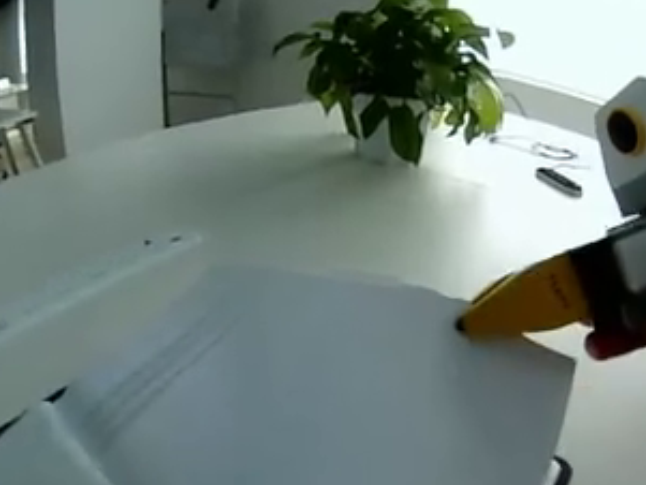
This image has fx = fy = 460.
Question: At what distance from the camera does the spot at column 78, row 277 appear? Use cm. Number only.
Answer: 44

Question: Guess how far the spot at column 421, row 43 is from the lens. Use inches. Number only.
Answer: 27

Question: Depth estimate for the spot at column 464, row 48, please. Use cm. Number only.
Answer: 74

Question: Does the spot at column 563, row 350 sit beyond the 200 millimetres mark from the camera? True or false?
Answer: True.

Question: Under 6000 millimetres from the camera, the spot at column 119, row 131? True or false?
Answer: True.

